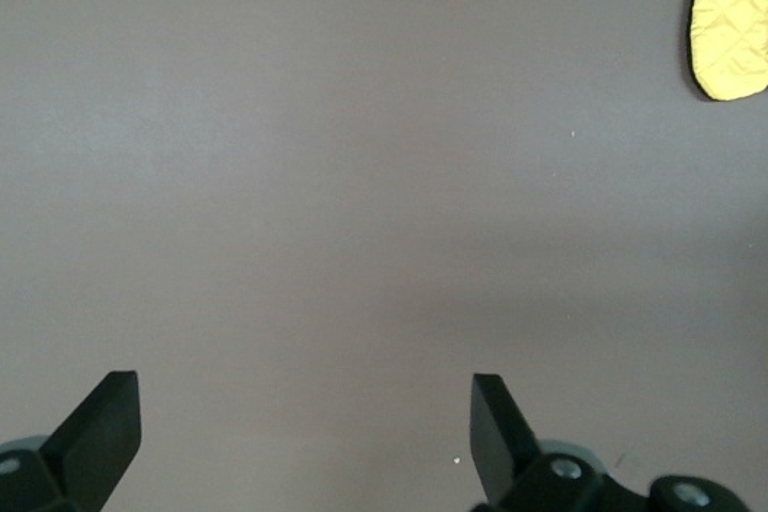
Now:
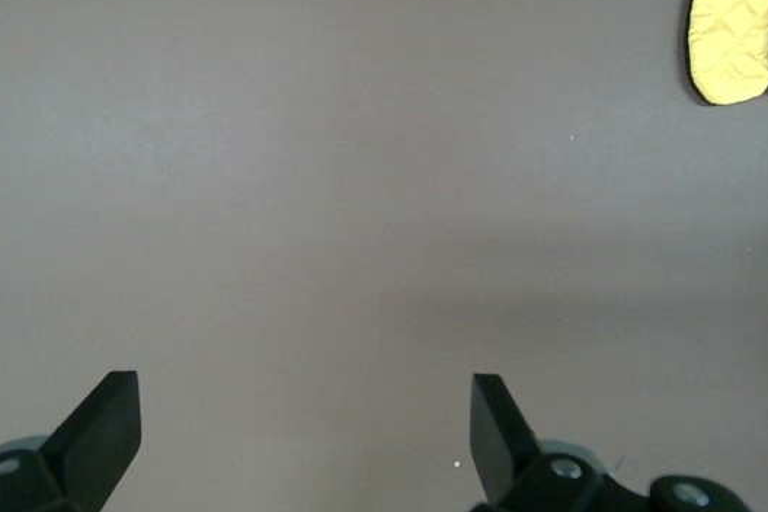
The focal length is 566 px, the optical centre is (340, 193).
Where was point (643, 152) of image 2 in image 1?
[645, 148]
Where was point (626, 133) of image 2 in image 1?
[627, 129]
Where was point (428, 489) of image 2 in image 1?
[428, 486]
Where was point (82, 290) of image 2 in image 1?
[80, 287]
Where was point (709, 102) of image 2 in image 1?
[711, 98]
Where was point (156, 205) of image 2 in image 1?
[155, 202]
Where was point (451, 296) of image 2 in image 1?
[452, 292]
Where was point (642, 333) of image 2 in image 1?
[643, 330]
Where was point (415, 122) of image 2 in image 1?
[415, 119]
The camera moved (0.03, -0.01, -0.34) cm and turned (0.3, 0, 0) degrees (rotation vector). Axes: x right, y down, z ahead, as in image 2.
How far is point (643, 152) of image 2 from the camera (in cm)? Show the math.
In image 1: (645, 148)
Lens distortion: small
With the camera's turn undone = (645, 148) rotated by (-0.3, 0, 0) degrees = (645, 151)
Disparity in x = 645 − 643 = 2 px, too small to triangulate
Depth ≈ 63.5 cm
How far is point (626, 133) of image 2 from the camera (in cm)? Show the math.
In image 1: (627, 129)
Lens distortion: small
With the camera's turn undone = (627, 129) rotated by (-0.3, 0, 0) degrees = (627, 132)
Disparity in x = 627 − 626 = 1 px, too small to triangulate
Depth ≈ 63.4 cm
